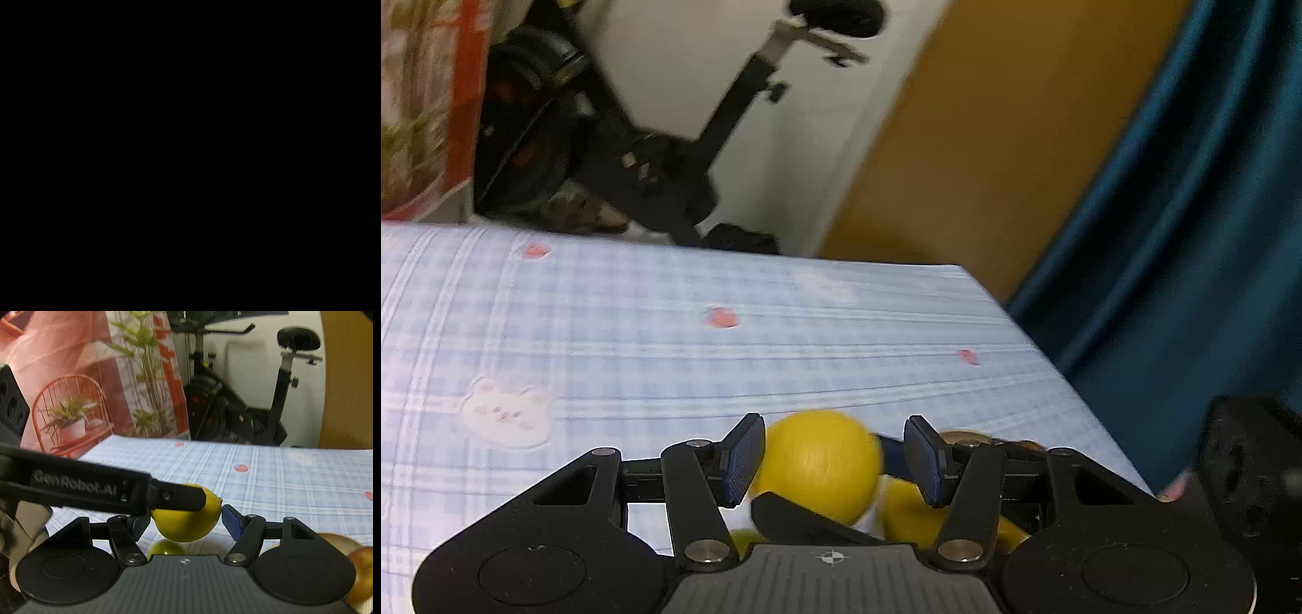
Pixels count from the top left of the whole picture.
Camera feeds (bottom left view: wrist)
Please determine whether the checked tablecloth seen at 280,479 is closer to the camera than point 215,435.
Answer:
Yes.
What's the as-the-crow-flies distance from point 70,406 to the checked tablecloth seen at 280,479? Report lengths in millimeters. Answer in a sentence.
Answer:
Measured point to point, point 70,406 and the checked tablecloth seen at 280,479 are 881 millimeters apart.
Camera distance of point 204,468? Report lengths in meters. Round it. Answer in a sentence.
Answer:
The estimated depth of point 204,468 from the camera is 0.32 meters.
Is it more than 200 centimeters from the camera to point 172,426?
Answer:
No.
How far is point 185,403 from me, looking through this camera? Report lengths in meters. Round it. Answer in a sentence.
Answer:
The range from the camera to point 185,403 is 1.10 meters.
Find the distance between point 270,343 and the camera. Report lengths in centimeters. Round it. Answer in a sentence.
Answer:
In this image, the depth of point 270,343 is roughly 79 centimeters.
